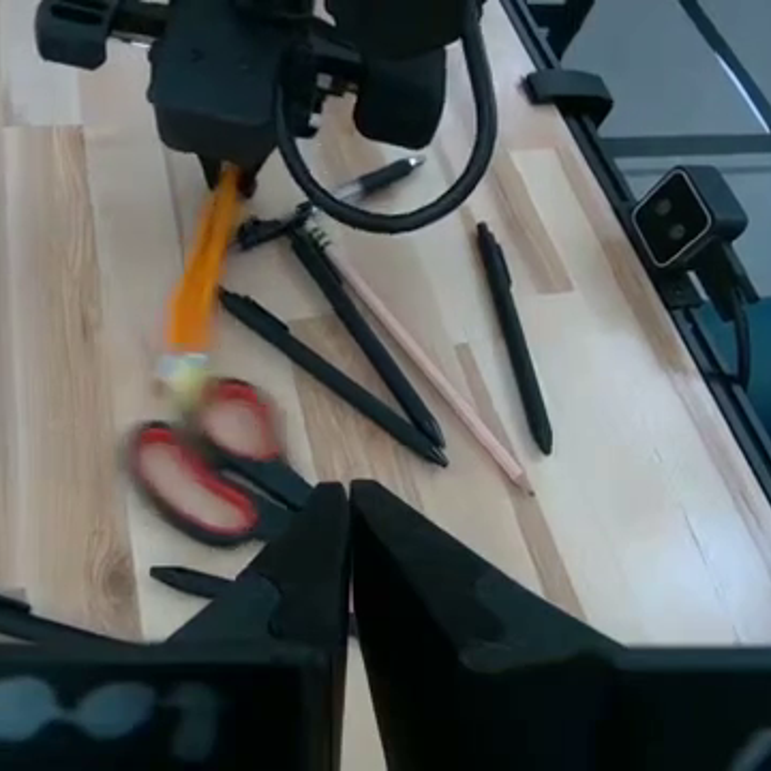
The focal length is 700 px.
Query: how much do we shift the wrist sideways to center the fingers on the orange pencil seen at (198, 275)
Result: left: 5.8 centimetres
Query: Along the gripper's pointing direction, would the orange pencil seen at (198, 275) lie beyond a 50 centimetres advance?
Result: no
